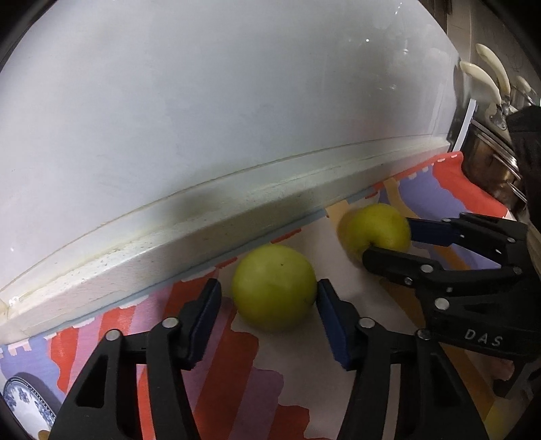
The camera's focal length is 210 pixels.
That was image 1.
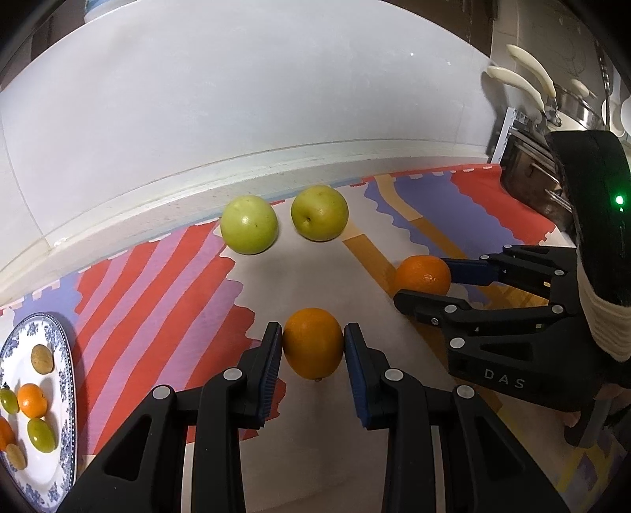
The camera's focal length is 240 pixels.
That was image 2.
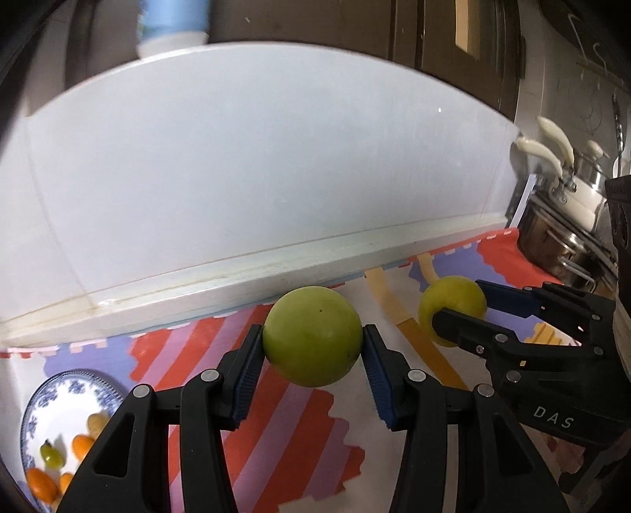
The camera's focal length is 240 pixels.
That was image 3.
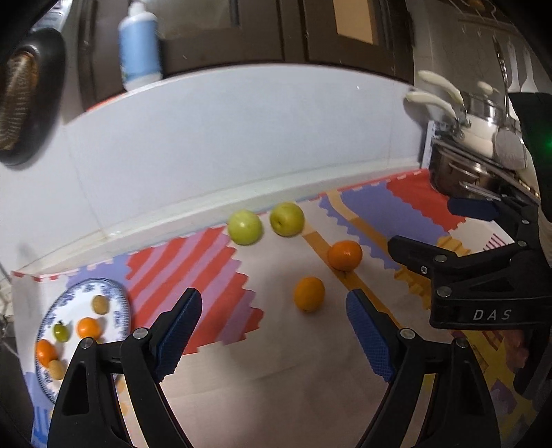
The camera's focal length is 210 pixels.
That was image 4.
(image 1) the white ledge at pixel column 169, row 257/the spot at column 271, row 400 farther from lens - The white ledge at pixel column 169, row 257
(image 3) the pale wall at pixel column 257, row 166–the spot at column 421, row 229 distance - 0.23 meters
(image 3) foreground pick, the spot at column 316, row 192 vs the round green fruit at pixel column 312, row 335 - The round green fruit at pixel column 312, row 335
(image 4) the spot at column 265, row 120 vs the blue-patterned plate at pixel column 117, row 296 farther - The spot at column 265, row 120
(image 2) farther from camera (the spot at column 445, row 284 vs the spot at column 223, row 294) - The spot at column 223, row 294
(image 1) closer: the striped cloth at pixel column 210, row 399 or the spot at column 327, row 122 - The striped cloth at pixel column 210, row 399
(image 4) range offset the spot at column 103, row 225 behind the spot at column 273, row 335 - 0.07 meters
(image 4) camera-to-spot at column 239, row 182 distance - 0.32 meters
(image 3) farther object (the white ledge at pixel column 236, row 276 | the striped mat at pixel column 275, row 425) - The white ledge
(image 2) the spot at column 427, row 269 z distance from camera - 0.15 meters
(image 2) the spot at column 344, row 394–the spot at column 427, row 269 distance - 0.10 meters
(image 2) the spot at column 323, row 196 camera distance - 0.19 meters
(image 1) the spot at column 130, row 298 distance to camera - 0.11 meters
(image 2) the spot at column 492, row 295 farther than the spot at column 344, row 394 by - 0.05 meters
